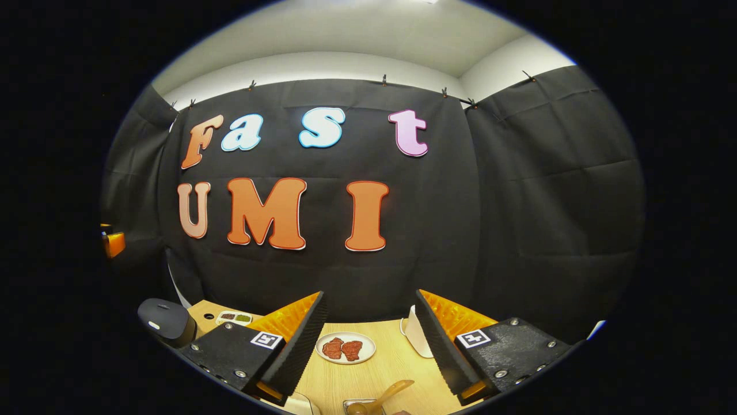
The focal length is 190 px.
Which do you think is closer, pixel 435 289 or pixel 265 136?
pixel 265 136

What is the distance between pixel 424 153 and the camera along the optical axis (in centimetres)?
80.5

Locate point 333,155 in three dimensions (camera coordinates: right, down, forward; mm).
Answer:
(-147, -264, 731)

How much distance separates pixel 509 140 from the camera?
25.00 inches

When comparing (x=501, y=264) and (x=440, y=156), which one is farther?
(x=440, y=156)

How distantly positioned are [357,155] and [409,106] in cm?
44.6

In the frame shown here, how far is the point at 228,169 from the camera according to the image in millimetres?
645

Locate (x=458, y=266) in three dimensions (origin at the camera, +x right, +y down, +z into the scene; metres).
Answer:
(0.434, 0.305, 0.796)

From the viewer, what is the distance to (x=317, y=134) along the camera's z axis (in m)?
0.725

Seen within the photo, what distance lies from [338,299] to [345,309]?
6.6 cm

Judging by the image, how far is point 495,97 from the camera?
0.653 meters

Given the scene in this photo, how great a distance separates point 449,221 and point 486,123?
66.7cm

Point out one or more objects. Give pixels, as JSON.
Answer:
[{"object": "wooden spoon", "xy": [387, 395]}]

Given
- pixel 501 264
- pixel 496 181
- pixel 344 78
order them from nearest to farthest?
pixel 501 264 < pixel 496 181 < pixel 344 78

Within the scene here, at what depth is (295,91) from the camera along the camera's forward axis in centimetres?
71.3

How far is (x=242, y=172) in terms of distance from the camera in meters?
0.659

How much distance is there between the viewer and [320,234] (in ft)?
2.338

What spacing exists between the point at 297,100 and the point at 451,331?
1.027 m
